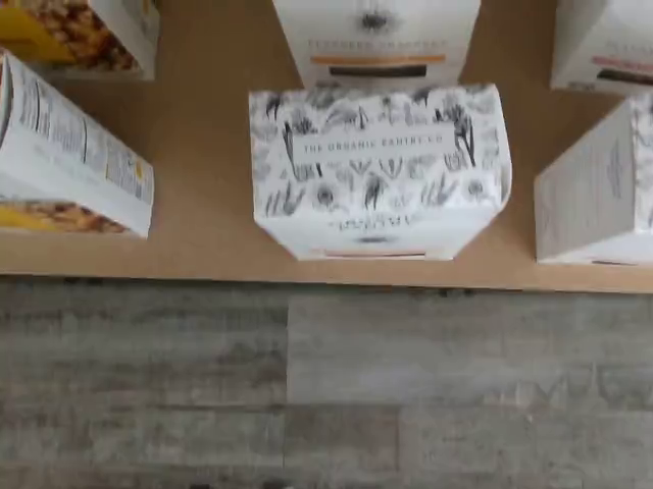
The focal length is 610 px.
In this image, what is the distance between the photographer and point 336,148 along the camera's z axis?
0.292 m

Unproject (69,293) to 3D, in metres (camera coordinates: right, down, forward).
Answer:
(-0.240, 0.035, 0.559)

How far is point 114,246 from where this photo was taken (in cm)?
48.5

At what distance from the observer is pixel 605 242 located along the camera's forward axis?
0.329 metres

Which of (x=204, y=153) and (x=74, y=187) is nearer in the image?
(x=74, y=187)

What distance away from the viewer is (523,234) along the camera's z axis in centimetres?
46.6

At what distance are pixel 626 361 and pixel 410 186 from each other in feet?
1.090

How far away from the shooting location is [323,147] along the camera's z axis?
0.293 meters

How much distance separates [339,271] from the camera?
1.547 ft

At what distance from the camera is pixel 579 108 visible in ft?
1.568

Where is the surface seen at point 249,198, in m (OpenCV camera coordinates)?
(-0.068, -0.045, 0.483)

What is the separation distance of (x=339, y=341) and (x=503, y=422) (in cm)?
15.3

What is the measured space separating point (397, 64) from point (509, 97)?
0.106 m

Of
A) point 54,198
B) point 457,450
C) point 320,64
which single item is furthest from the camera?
point 457,450

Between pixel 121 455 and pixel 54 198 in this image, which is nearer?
pixel 54 198

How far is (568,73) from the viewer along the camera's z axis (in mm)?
450

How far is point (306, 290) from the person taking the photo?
54.6 cm

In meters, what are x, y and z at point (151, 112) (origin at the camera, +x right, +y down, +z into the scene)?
(-0.148, -0.115, 0.497)

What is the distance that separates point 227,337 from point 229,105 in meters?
0.200

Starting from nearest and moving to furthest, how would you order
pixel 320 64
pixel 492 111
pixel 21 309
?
pixel 492 111
pixel 320 64
pixel 21 309

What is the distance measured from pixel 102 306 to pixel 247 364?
0.466 ft

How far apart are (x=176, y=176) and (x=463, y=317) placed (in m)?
0.268

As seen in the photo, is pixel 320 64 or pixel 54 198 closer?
pixel 54 198
